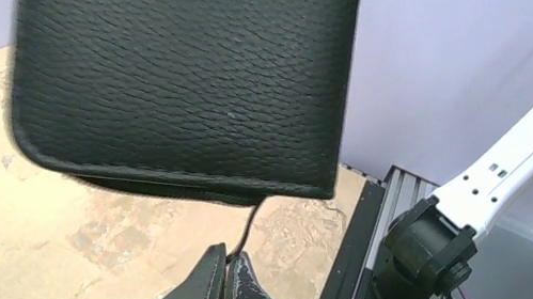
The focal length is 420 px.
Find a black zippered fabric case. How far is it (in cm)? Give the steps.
Position in the image: (184, 58)
Edge pixels: (15, 47), (348, 70)
Size in pixels = √((348 − 15)² + (70 − 47)²) = 334 px
Physical size ≈ 9.9 cm
Distance from the camera = focal length × physical size ÷ size in pixels = 420 × 9.9 ÷ 334 = 12.4 cm
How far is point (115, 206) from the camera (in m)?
0.546
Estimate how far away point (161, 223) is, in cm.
54.1
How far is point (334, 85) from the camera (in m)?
0.127
